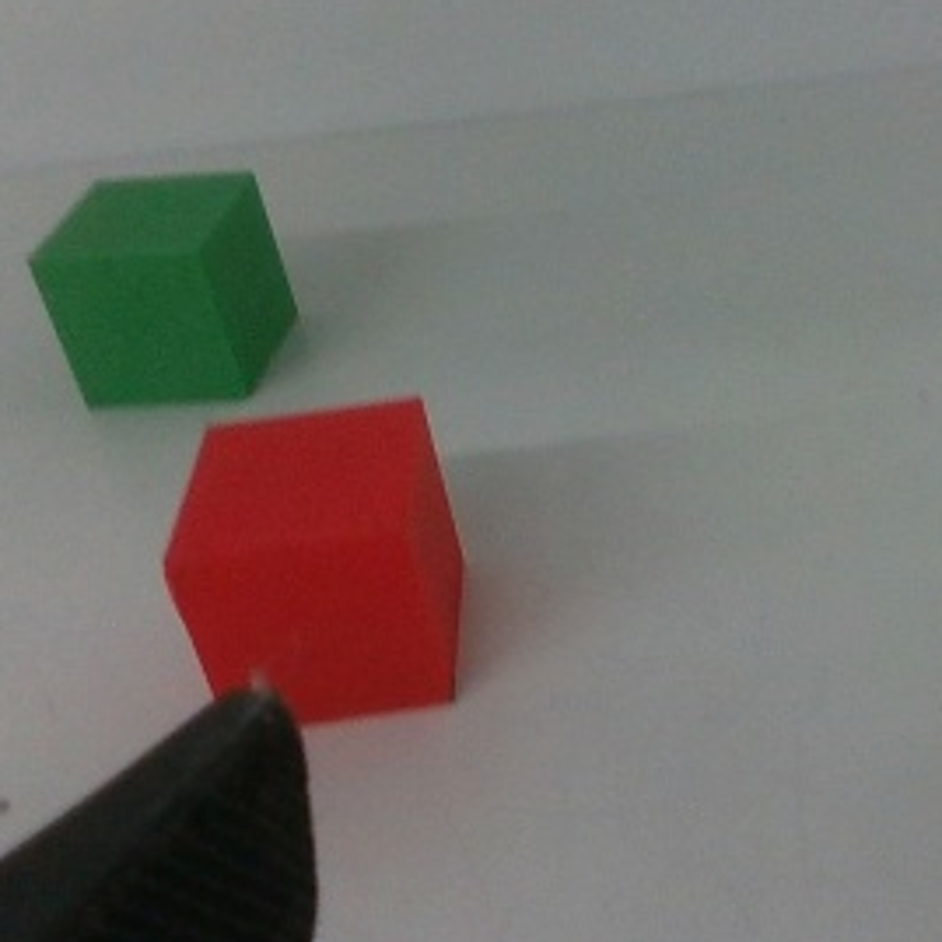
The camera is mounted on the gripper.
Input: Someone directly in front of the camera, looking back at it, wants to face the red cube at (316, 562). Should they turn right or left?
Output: Right.
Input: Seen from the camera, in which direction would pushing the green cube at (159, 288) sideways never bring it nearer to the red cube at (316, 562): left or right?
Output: Left.
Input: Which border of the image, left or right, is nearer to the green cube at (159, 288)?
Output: Left.
